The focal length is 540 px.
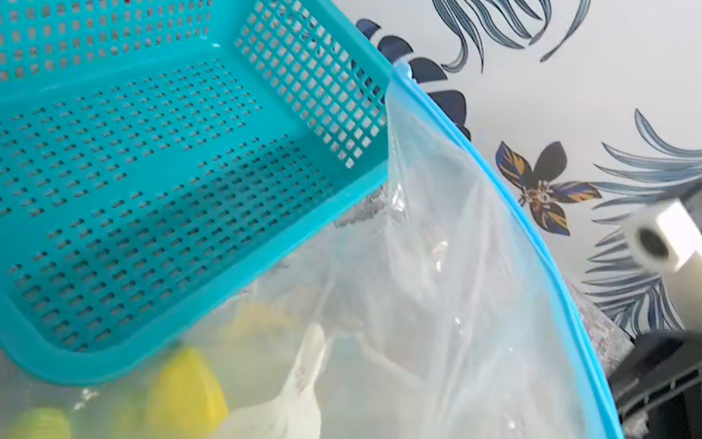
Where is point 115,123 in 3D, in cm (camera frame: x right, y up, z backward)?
(-18.2, 7.2, -45.1)

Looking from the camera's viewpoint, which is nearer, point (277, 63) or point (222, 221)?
point (222, 221)

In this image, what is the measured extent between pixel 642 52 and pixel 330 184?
0.34 m

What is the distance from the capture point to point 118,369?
0.825 ft

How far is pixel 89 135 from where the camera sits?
0.43 meters

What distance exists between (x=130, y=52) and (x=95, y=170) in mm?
116

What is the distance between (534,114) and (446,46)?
5.02 inches

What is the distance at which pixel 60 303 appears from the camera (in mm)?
357

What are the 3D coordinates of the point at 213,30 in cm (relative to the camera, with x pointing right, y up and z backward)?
(-12.9, 17.2, -53.9)

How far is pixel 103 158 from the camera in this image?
0.43m

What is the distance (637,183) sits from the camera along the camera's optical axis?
1.917 ft

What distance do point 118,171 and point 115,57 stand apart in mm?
104

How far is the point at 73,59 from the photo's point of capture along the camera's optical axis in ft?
1.45

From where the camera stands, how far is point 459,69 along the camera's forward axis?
62.9 centimetres

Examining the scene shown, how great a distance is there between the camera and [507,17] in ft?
1.87

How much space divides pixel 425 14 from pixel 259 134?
24.8 centimetres

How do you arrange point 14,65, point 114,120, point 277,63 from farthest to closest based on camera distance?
point 277,63 → point 114,120 → point 14,65

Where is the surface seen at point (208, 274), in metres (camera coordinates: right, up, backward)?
(-0.101, -0.037, -0.412)

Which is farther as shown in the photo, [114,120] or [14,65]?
[114,120]

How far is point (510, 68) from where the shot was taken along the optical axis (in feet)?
1.95

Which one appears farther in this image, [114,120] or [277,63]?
[277,63]

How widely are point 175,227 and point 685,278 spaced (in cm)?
34.1

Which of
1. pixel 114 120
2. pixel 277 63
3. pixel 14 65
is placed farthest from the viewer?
pixel 277 63
